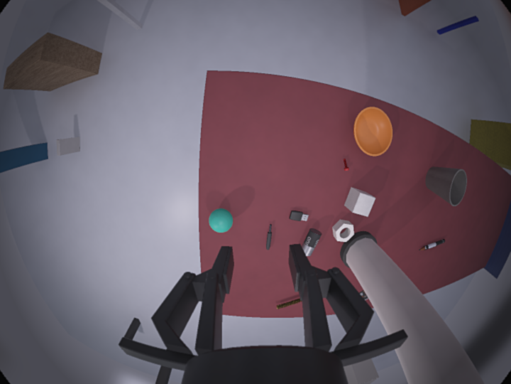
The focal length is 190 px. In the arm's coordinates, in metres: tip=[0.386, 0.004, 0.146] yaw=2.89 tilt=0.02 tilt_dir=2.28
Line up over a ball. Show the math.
Ball: pixel (220, 221)
Where the gripper would land: (256, 184)
Gap right in the image: about -0.061 m
Gap up in the image: about -0.049 m
Image right, in the arm's axes = (cos(yaw), sin(yaw)) = (cos(2.89), sin(2.89)) = (-0.969, 0.249)
Image up, in the arm's axes = (-sin(yaw), cos(yaw)) = (-0.249, -0.969)
Move = gap right * image right + gap up * image up = -0.061 * (-0.969, 0.249) + (-0.049) * (-0.249, -0.969) = (0.071, 0.032) m
Goal = tip + move = (0.386, 0.004) + (0.071, 0.032) = (0.457, 0.036) m
Distance to move = sqrt(0.071^2 + 0.032^2) = 0.078 m
Lined up already (within 0.02 m)? 0.078 >= 0.02, so no
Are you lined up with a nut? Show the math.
Nut: pixel (345, 233)
Where the gripper would land: (256, 184)
Gap right in the image: about 0.181 m
Gap up in the image: about -0.108 m
Image right, in the arm's axes = (cos(yaw), sin(yaw)) = (cos(2.89), sin(2.89)) = (-0.969, 0.249)
Image up, in the arm's axes = (-sin(yaw), cos(yaw)) = (-0.249, -0.969)
Move = gap right * image right + gap up * image up = 0.181 * (-0.969, 0.249) + (-0.108) * (-0.249, -0.969) = (-0.148, 0.150) m
Goal = tip + move = (0.386, 0.004) + (-0.148, 0.150) = (0.238, 0.154) m
Distance to move = sqrt((-0.148)^2 + 0.150^2) = 0.211 m
Lined up (within 0.02 m)? 0.211 >= 0.02, so no
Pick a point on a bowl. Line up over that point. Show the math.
Bowl: pixel (373, 130)
Where the gripper would land: (256, 184)
Gap right in the image: about 0.224 m
Gap up in the image: about 0.099 m
Image right, in the arm's axes = (cos(yaw), sin(yaw)) = (cos(2.89), sin(2.89)) = (-0.969, 0.249)
Image up, in the arm's axes = (-sin(yaw), cos(yaw)) = (-0.249, -0.969)
Move = gap right * image right + gap up * image up = 0.224 * (-0.969, 0.249) + 0.099 * (-0.249, -0.969) = (-0.242, -0.040) m
Goal = tip + move = (0.386, 0.004) + (-0.242, -0.040) = (0.144, -0.036) m
Distance to move = sqrt((-0.242)^2 + (-0.040)^2) = 0.245 m
Lined up already (within 0.02 m)? 0.245 >= 0.02, so no
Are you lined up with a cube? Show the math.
Cube: pixel (359, 202)
Where the gripper would land: (256, 184)
Gap right in the image: about 0.183 m
Gap up in the image: about -0.028 m
Image right, in the arm's axes = (cos(yaw), sin(yaw)) = (cos(2.89), sin(2.89)) = (-0.969, 0.249)
Image up, in the arm's axes = (-sin(yaw), cos(yaw)) = (-0.249, -0.969)
Move = gap right * image right + gap up * image up = 0.183 * (-0.969, 0.249) + (-0.028) * (-0.249, -0.969) = (-0.170, 0.073) m
Goal = tip + move = (0.386, 0.004) + (-0.170, 0.073) = (0.216, 0.077) m
Distance to move = sqrt((-0.170)^2 + 0.073^2) = 0.185 m
Lined up (within 0.02 m)? 0.185 >= 0.02, so no
